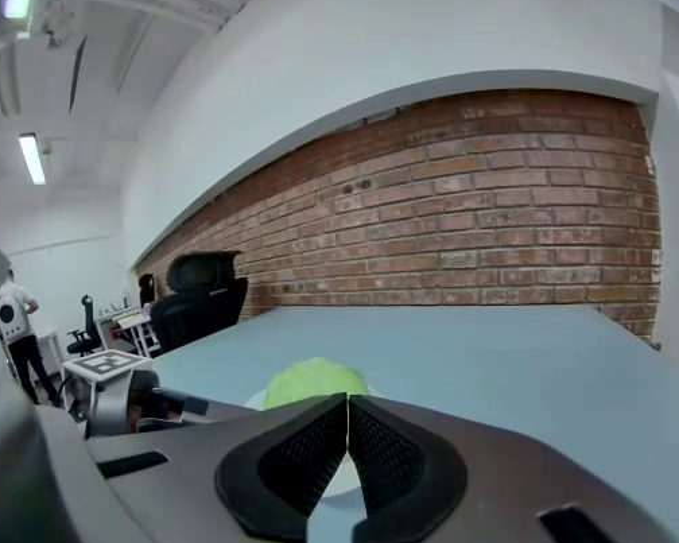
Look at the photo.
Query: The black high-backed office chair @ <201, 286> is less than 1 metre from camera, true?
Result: Yes.
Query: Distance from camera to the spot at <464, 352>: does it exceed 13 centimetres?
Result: Yes.
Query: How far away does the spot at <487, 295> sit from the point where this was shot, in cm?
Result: Roughly 52.6 centimetres.
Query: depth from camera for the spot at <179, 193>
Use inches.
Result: 44.8 inches from the camera.
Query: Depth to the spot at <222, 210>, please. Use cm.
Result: 110.7 centimetres or so.
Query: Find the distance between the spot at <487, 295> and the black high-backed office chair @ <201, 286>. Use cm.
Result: I'd say 99.2 centimetres.
